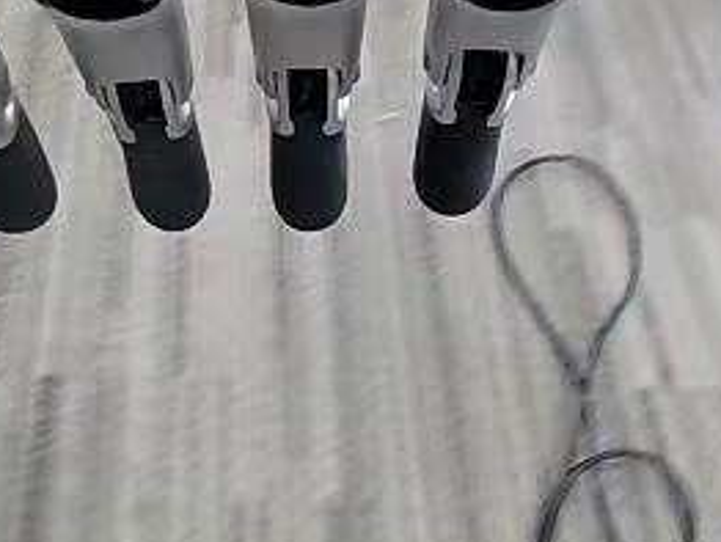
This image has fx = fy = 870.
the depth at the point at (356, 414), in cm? I'd say 55.5 cm.
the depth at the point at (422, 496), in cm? I'd say 53.5 cm.
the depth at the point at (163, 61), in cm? I'd say 10.9 cm.
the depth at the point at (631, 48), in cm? I'd say 80.5 cm.
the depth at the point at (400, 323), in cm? I'd say 59.7 cm.
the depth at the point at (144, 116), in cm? I'd say 12.3 cm.
